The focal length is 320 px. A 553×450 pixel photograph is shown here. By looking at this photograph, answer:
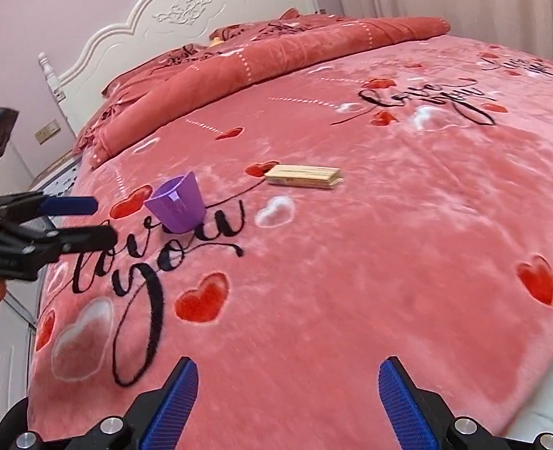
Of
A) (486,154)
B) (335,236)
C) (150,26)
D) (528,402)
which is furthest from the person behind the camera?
(150,26)

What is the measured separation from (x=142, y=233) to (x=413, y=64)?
34.21 inches

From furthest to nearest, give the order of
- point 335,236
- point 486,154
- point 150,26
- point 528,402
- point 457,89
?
point 150,26 → point 457,89 → point 486,154 → point 335,236 → point 528,402

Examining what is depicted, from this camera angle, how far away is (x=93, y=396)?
0.210 m

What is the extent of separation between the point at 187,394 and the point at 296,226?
8.88 inches

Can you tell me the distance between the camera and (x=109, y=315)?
28.8 centimetres

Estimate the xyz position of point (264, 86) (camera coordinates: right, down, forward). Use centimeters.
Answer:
(-3.7, -43.0, 91.1)

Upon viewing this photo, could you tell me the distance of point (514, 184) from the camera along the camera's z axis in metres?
0.282

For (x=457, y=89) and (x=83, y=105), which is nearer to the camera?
(x=457, y=89)

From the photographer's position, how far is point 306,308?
0.229 m

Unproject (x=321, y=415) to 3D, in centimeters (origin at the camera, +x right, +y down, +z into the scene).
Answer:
(2.8, 11.6, 16.8)

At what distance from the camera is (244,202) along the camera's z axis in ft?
1.240

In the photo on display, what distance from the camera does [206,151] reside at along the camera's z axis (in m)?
0.565

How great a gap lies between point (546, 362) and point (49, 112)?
2304 millimetres

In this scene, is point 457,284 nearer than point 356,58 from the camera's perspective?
Yes

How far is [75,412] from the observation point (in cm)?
20.0

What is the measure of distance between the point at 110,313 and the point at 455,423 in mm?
322

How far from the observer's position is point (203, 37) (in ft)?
5.934

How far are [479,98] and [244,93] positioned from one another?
2.089 ft

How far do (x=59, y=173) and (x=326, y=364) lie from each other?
179.8 cm

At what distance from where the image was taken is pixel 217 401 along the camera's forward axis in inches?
7.36

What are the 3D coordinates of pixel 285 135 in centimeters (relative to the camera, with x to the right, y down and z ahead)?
(1.4, -15.3, 52.1)

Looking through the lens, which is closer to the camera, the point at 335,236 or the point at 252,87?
the point at 335,236
